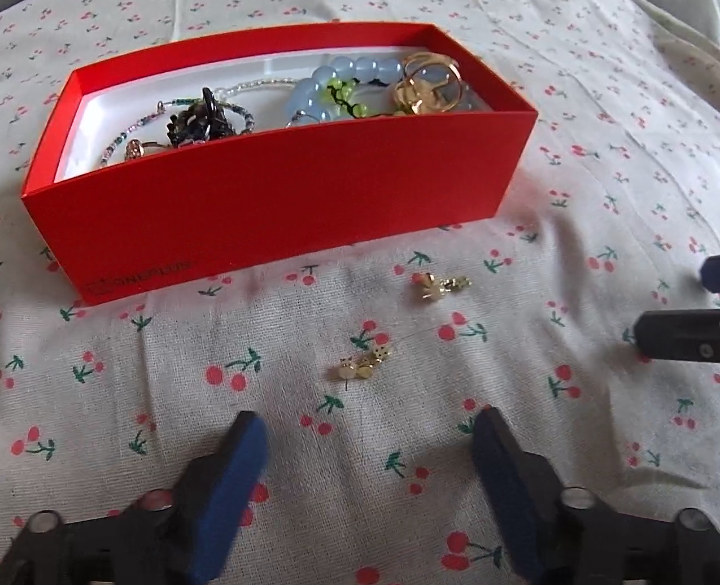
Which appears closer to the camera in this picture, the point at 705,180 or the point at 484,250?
the point at 484,250

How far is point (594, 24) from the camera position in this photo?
1.206ft

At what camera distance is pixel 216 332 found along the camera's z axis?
0.439 ft

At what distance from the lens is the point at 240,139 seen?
0.358 feet

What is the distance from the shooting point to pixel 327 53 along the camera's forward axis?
0.18 m

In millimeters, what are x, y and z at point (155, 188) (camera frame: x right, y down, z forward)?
(-61, -31, 110)

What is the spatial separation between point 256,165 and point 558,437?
0.419 feet

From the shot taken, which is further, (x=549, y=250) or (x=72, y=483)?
(x=549, y=250)

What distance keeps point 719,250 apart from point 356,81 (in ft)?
0.74

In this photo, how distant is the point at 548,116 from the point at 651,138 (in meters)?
0.09

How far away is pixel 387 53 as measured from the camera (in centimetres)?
18.3

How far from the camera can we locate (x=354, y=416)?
123 millimetres

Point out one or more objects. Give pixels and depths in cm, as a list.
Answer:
- bed cover (627, 109): 25.9 cm
- box (282, 211): 13.6 cm

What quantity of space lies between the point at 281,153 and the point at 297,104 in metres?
0.04

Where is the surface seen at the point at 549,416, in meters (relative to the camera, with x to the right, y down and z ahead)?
(0.063, 0.041, 0.124)

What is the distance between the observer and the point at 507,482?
8.1 centimetres

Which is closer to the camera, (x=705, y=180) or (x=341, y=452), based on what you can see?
(x=341, y=452)

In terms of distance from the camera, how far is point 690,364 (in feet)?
0.43
